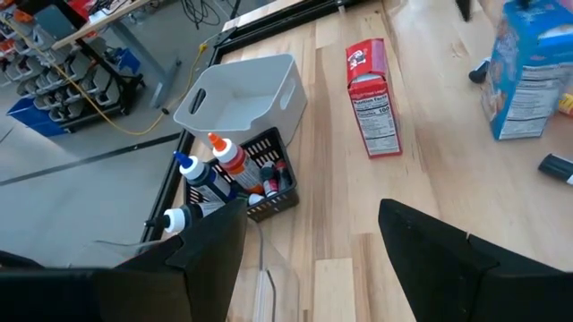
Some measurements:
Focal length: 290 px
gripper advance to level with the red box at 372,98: 19.8 cm
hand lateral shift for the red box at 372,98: 7.2 cm to the right
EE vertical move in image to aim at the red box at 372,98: up
